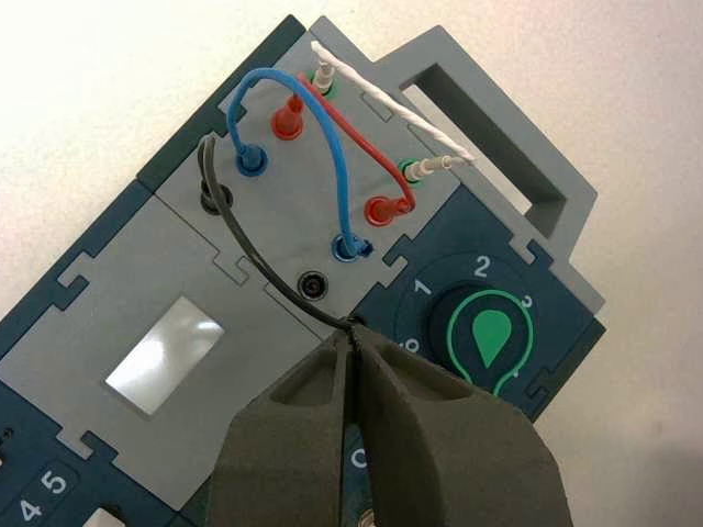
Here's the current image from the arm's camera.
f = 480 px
0.1 metres — is the display seen at column 164, row 352 closer than that to the camera? (yes/no)
no

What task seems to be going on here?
plugging in or unplugging a cable

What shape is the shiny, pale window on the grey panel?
a rectangle

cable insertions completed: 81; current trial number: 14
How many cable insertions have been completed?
81 cable insertions

How far does the camera sit from the spot at pixel column 81, row 376, in meters?
0.188

What depth does the camera see the spot at pixel column 685, row 123 at, in meters?
0.358

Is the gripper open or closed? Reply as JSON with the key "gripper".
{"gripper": "closed"}

